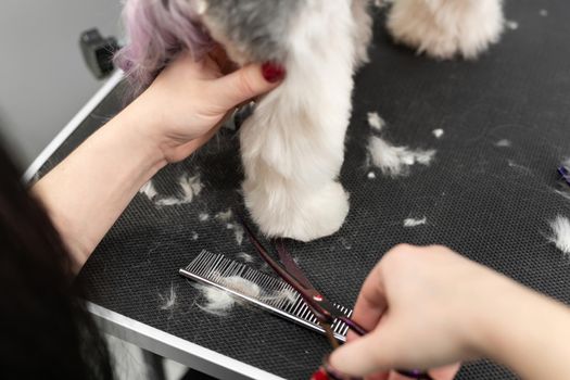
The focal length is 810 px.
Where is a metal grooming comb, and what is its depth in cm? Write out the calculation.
Location: (268, 287)
Endpoints: (192, 261), (346, 330)
Size in pixels = sqrt((346 - 192)**2 + (330 - 261)**2) = 169 px
Actual size ~ 14.0 cm
Depth = focal length * actual size / size in pixels = 810 * 14.0 / 169 = 67.1 cm
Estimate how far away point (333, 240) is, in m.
0.700
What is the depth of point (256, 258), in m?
0.689
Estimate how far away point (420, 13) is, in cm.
85.5
